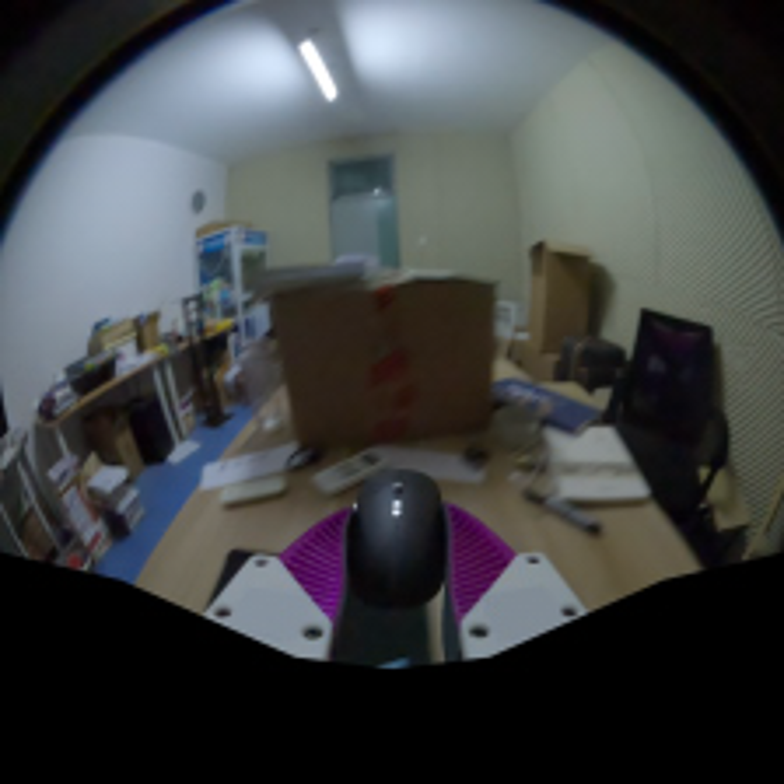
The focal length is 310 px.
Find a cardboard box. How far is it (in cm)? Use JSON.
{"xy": [407, 358], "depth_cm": 54.0}
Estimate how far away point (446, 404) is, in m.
0.584
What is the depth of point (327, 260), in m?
3.492
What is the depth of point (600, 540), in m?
0.303
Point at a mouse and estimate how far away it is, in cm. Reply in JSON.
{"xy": [397, 544], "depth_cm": 12.2}
